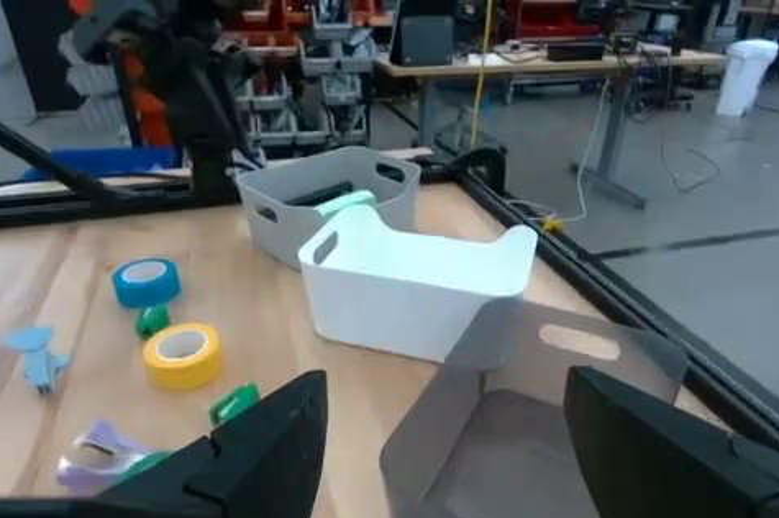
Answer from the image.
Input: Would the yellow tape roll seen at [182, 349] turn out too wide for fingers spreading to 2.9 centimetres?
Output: Yes
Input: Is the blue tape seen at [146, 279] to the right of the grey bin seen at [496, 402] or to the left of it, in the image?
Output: left
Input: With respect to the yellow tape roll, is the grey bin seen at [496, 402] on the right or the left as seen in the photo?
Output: right
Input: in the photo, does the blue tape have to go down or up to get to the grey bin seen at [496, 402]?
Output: down
